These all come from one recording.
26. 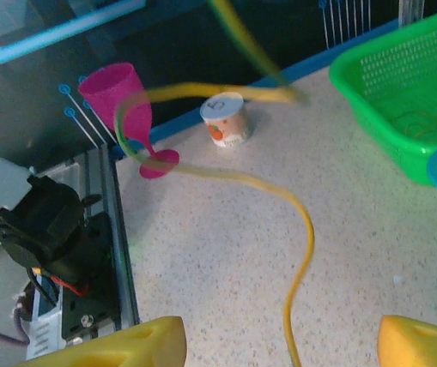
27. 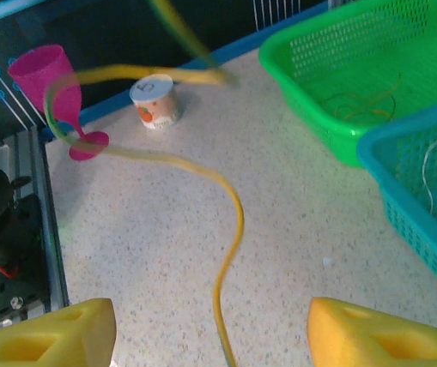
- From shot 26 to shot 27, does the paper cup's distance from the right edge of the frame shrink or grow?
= grow
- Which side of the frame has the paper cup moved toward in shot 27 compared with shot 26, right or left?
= left
